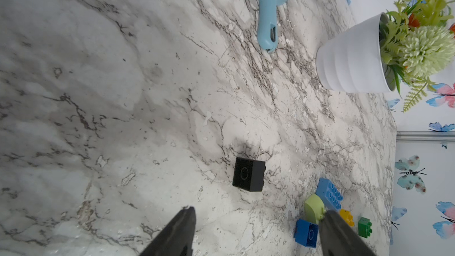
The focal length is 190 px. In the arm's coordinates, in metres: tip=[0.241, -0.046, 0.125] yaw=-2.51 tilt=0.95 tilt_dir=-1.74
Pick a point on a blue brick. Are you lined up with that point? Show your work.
Blue brick: at (328, 193)
Going straight down, the gripper lands at: (165, 178)
Offset right in the picture ~ 0.278 m
Offset up in the picture ~ -0.061 m
Picture right, in the arm's axes = (cos(yaw), sin(yaw)) = (cos(-2.51), sin(-2.51)) = (-0.807, -0.590)
Picture up, in the arm's axes = (-sin(yaw), cos(yaw)) = (0.590, -0.807)
Move = offset right * picture right + offset up * picture up = 0.278 * (-0.807, -0.590) + (-0.061) * (0.590, -0.807) = (-0.260, -0.115) m
Target = tip + move = (0.241, -0.046) + (-0.260, -0.115) = (-0.019, -0.161) m
Length of the move = sqrt((-0.260)**2 + (-0.115)**2) = 0.284 m
Lined up (within 0.02 m)? 0.284 >= 0.02, so no
